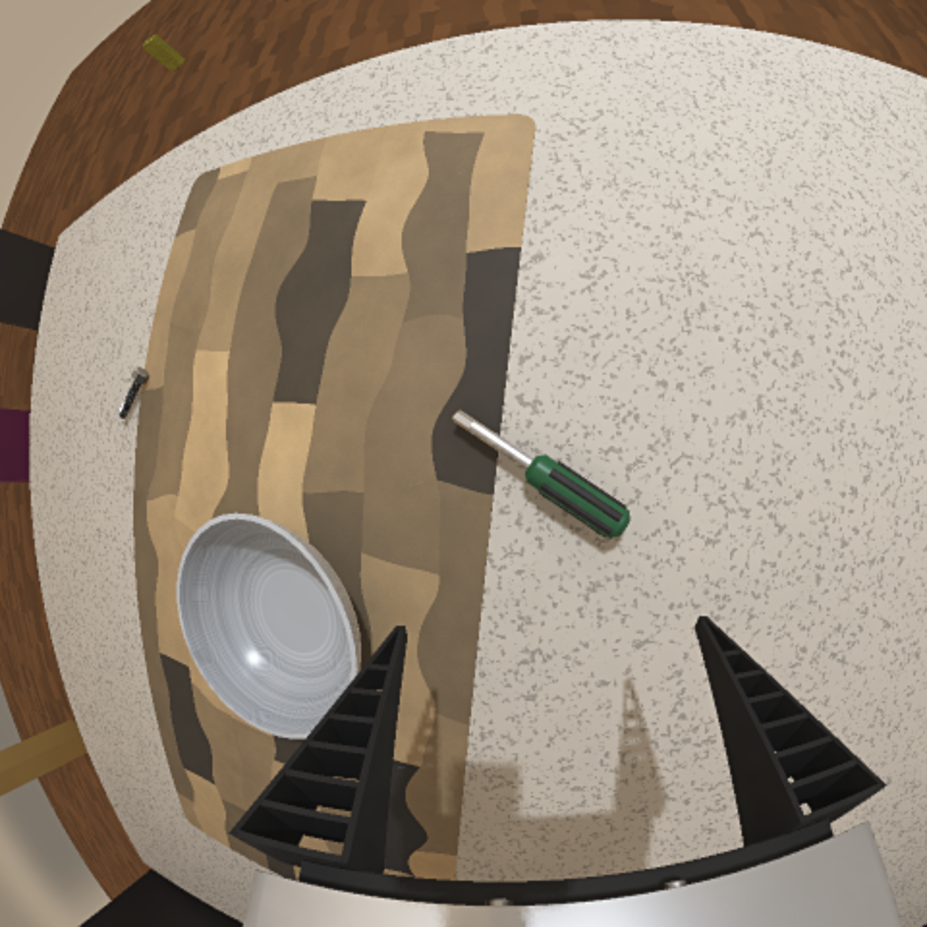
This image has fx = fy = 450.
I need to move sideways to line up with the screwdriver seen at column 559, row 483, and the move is 9mm to the right.
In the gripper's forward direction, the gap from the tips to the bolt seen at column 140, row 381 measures 175mm.
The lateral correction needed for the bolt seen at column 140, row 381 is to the left.
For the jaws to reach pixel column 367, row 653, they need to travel 95mm to the left, 106mm down and 65mm forward.
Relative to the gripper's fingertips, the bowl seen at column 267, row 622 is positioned 166mm to the left, 101mm down and 77mm forward.
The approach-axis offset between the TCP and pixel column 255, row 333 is 175mm.
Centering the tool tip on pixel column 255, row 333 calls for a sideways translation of 174mm to the left.
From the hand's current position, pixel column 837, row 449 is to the right.
